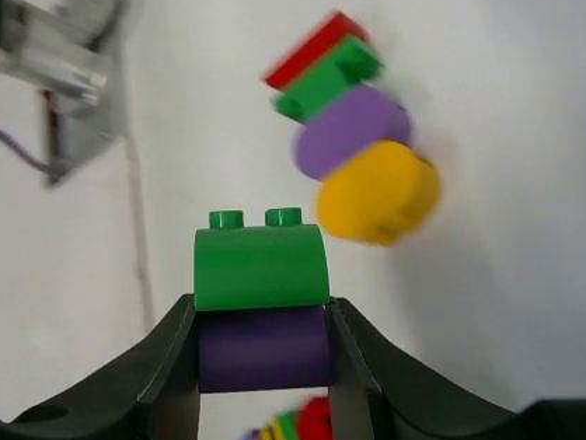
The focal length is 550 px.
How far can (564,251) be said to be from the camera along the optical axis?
0.255 metres

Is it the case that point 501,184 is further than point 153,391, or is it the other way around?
point 501,184

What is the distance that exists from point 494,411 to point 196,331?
7.1 cm

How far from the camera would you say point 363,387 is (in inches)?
3.48

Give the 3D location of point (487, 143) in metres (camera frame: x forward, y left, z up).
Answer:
(0.286, -0.099, 0.039)

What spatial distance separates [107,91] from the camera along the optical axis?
1.642 ft

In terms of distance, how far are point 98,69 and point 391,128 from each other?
0.326 m

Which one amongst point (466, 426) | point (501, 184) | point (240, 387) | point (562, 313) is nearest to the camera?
point (466, 426)

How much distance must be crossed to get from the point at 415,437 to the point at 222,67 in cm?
39.3

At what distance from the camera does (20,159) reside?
58.3 centimetres

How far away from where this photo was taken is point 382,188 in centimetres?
28.3

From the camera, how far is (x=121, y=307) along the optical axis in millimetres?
438

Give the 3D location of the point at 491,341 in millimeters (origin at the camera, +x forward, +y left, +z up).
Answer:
(267, -96, -59)

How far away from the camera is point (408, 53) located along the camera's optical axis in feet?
1.062

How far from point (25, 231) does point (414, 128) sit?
420 millimetres

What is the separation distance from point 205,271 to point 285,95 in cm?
22.3

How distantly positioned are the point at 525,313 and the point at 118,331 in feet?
1.004

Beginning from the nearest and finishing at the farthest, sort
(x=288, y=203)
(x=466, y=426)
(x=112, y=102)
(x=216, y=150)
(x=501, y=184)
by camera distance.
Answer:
(x=466, y=426)
(x=501, y=184)
(x=288, y=203)
(x=216, y=150)
(x=112, y=102)

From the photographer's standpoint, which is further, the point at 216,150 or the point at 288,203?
the point at 216,150

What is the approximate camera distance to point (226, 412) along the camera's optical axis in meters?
0.358

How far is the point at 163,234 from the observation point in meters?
0.428

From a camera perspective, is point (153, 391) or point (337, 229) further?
point (337, 229)

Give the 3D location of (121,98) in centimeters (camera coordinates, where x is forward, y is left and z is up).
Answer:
(49.2, 15.4, 10.9)
